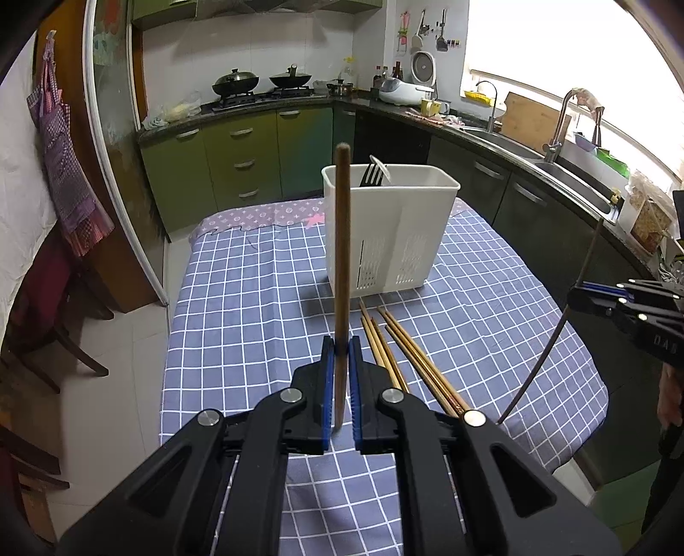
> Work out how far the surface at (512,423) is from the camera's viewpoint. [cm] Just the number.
21.6
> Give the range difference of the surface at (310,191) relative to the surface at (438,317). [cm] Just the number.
159.7
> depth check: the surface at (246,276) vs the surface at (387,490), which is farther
surface at (246,276)
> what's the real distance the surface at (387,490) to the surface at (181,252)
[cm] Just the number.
176.2
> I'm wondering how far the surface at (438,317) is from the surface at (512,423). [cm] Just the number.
17.1
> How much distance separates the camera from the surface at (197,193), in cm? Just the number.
146.8
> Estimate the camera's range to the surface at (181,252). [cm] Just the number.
151.5
